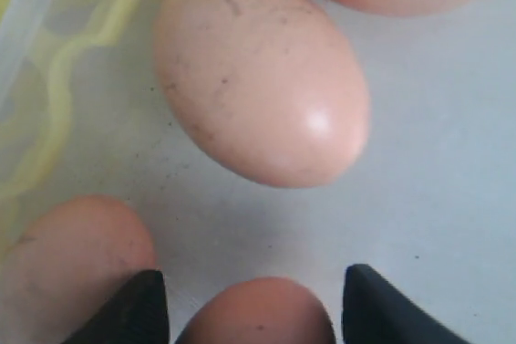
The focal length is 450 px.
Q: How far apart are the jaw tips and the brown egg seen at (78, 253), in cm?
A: 4.8 centimetres
